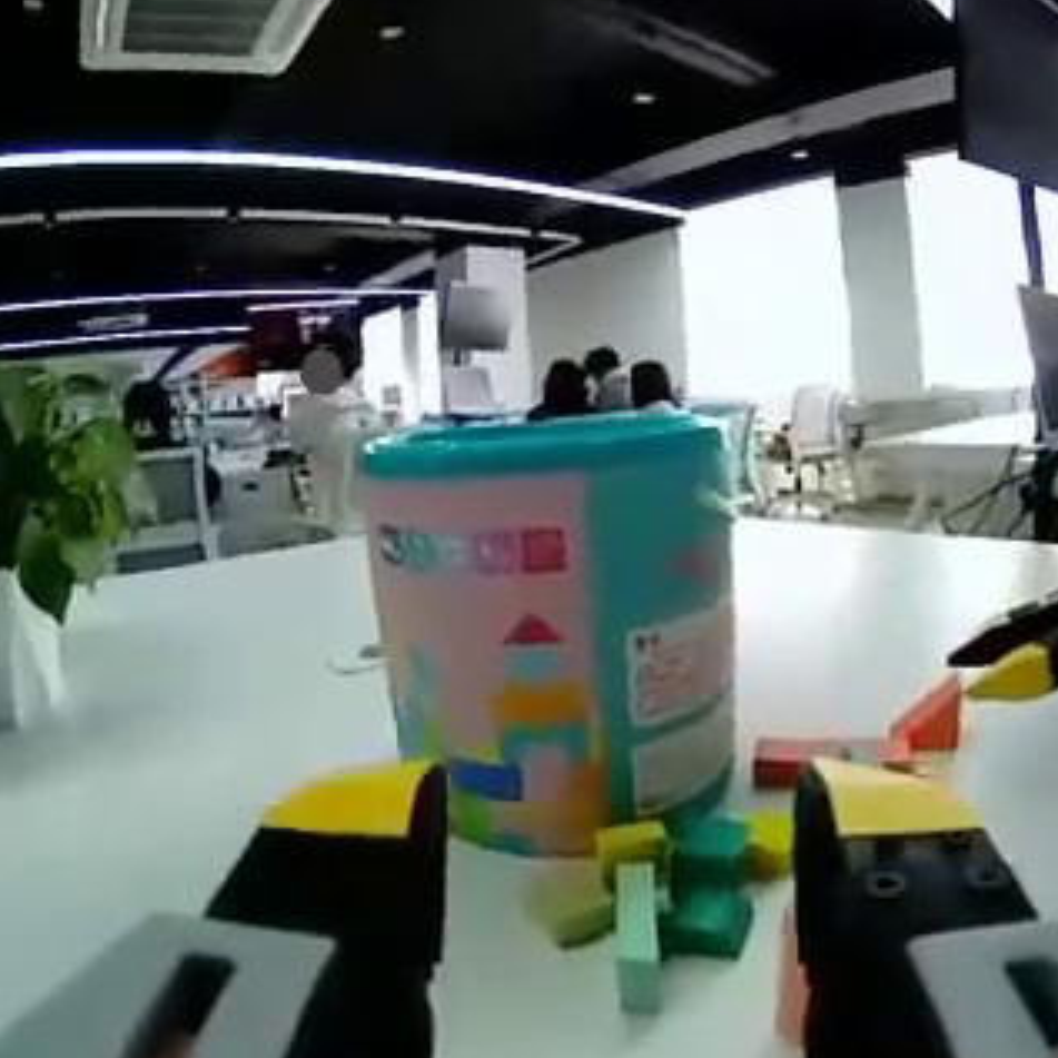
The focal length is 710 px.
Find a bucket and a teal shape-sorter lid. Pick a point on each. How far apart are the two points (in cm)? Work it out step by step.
Bucket: at (545, 552), depth ≈ 29.1 cm
Teal shape-sorter lid: at (605, 438), depth ≈ 29.2 cm
Difference in the image plane ≈ 5.3 cm
Depth difference = 29.2 − 29.1 = 0.1 cm
Distance = √(difference in the image plane² + depth difference²) = √(5.3² + 0.1²) = 5.3 cm
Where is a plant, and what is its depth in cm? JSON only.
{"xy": [18, 462], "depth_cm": 38.1}
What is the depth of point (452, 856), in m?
0.309
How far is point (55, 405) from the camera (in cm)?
46.3
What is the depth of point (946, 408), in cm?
445.8
